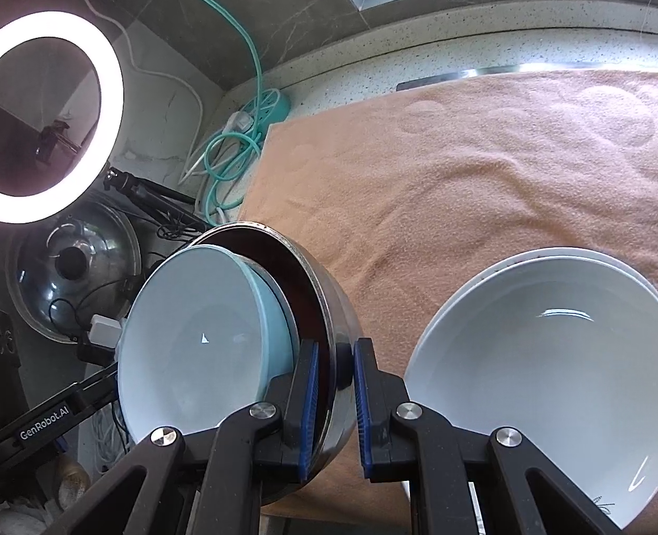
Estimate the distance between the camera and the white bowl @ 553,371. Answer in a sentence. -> I'd say 16.7 cm.
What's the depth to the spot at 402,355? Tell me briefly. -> Depth: 23.8 cm.
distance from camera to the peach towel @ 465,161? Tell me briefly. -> Around 25.6 cm.
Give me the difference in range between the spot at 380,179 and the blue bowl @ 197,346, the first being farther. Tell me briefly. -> Approximately 14.8 cm.
